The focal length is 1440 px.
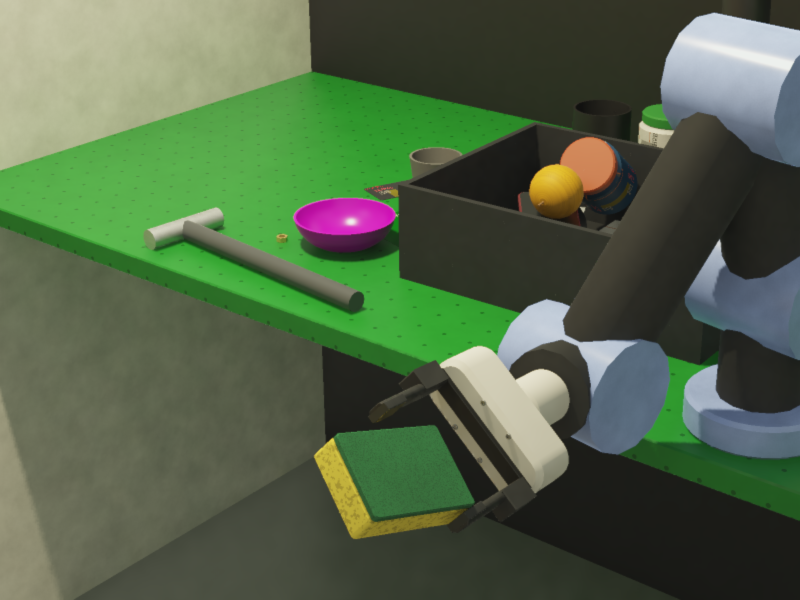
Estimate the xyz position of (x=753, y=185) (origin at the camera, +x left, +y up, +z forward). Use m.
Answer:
(-0.306, 0.099, 1.248)

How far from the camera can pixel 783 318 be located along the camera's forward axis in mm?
1283

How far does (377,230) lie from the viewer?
1.791 metres

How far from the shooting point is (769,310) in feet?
4.244

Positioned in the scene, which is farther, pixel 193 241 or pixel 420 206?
pixel 193 241

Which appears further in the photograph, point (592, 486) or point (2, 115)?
point (592, 486)

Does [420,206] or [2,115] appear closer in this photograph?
[420,206]

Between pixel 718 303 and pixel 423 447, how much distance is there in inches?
15.18

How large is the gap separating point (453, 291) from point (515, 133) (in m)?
0.280

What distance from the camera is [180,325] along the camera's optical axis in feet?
8.240

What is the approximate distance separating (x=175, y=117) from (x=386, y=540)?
858 millimetres

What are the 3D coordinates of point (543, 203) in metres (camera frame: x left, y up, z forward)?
(-0.168, 0.113, 1.687)

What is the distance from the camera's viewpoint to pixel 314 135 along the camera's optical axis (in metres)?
2.265

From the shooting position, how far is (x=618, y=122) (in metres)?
2.014

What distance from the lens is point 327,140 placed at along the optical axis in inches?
88.26

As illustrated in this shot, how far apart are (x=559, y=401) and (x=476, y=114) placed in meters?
1.182

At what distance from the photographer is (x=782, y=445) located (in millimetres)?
1342

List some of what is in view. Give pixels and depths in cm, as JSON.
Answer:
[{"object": "hammer", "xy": [251, 257], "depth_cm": 176.5}, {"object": "sponge", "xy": [393, 480], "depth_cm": 104.8}]
